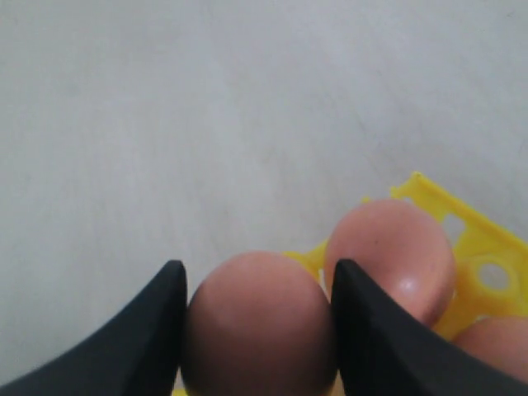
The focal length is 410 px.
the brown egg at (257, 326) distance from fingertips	29 mm
